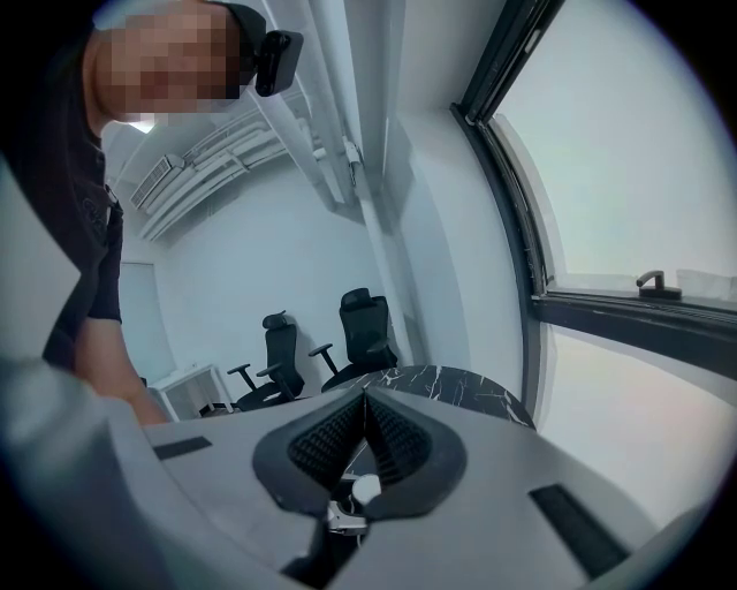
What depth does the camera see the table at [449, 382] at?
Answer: Approximately 56.5 cm.
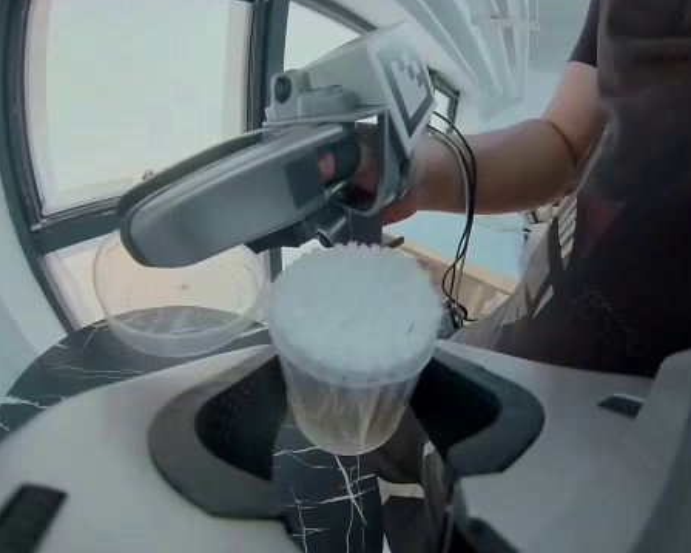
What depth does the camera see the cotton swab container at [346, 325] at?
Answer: Approximately 6.6 cm.
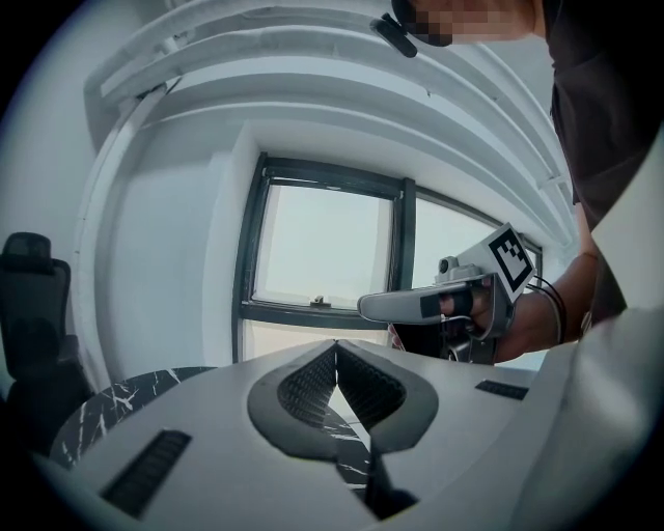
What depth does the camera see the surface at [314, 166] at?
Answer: Approximately 81.6 cm.
